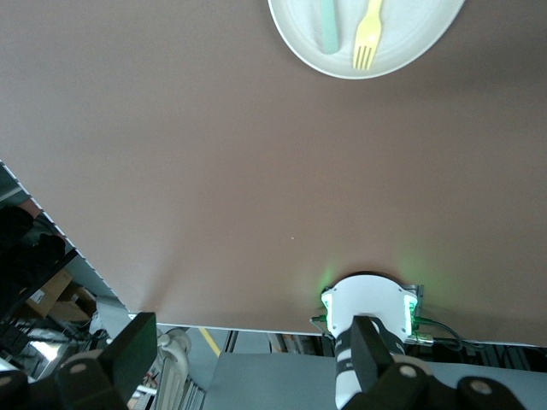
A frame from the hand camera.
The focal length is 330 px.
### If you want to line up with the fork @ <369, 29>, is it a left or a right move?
right

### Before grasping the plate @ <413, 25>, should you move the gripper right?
yes

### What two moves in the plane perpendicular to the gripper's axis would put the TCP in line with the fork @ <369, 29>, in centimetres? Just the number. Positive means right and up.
[11.3, 24.2]

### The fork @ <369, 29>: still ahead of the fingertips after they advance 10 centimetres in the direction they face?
yes

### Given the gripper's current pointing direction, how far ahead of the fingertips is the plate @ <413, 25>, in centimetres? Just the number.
21.5

